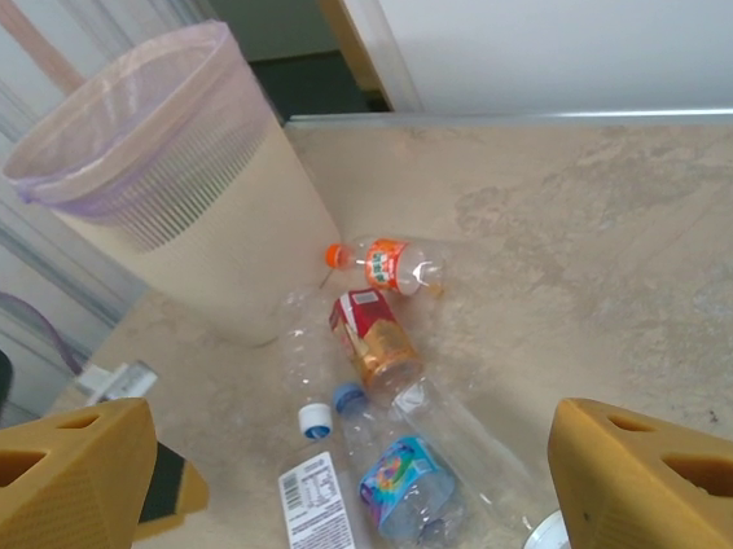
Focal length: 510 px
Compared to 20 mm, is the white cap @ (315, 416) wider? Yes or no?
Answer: yes
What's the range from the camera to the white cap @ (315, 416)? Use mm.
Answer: 472
